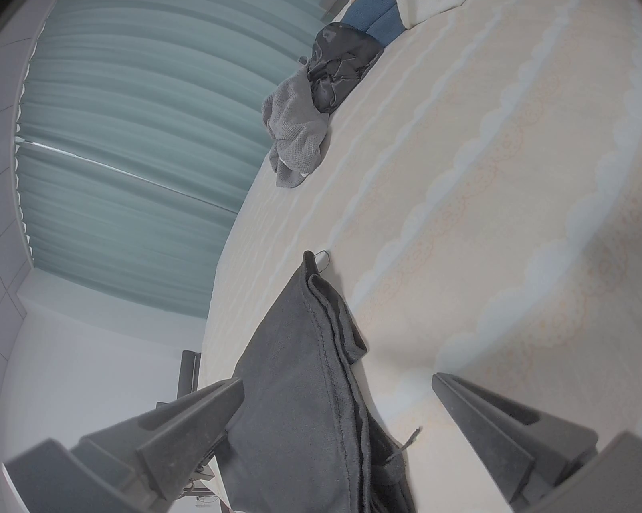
Say whether pixel <165, 363> sits closer to the lens than pixel <512, 173> does. (Y/N) N.
Say whether pixel <368, 100> sits closer to the lens than pixel <151, 368> does. (Y/N) Y.
Say whether pixel <253, 313> sits closer to the lens than pixel <246, 141> does. (Y/N) Y.
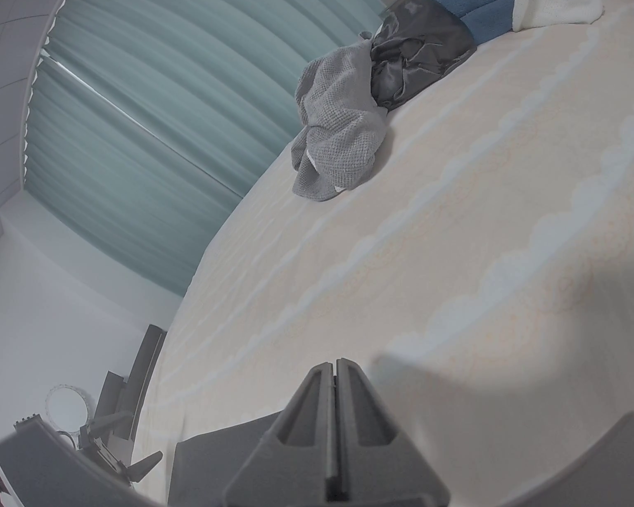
Say whether pixel <364, 286> sits closer to the lens than pixel <353, 377> does. (Y/N) N.
Say whether pixel <277, 83> sits closer to the lens than pixel <317, 121> does. (Y/N) N.
Say whether pixel <499, 213> sits closer to the lens than pixel <250, 158> does. (Y/N) Y.
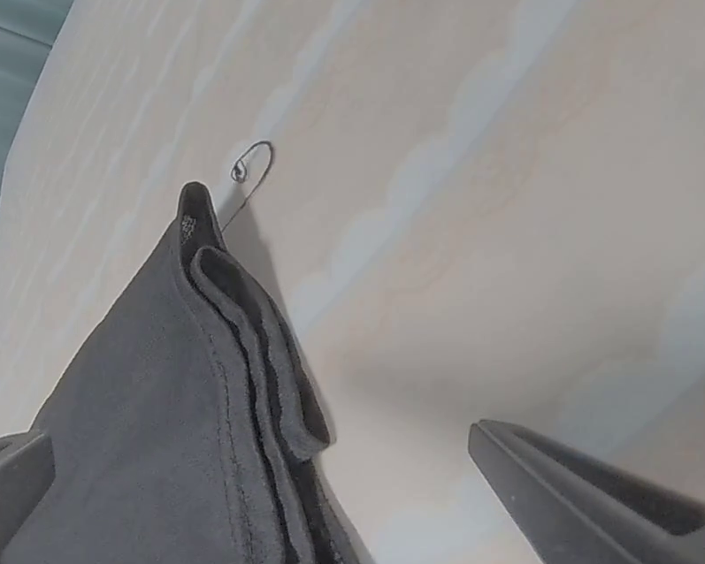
Say whether pixel <99, 272> sits closer to the lens than pixel <651, 358> does. (Y/N) N.
Say whether pixel <56, 252> sits closer to the lens than pixel <197, 553> does. (Y/N) N.
Say whether pixel <112, 534> sits closer to the lens than pixel <198, 449> does. (Y/N) N.
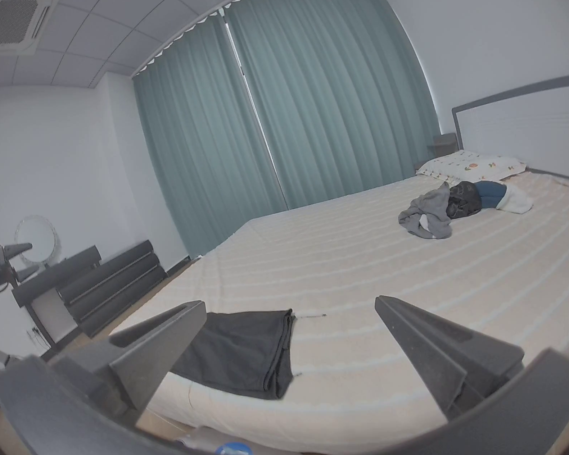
Say whether pixel <341, 62> sits closer to the lens than pixel <202, 161> does. (Y/N) Y.
Say whether pixel <253, 268> sits closer to the lens than pixel <249, 158> does. (Y/N) Y.
Say whether pixel <163, 187> sits closer to the lens than pixel <137, 283> does. (Y/N) N.
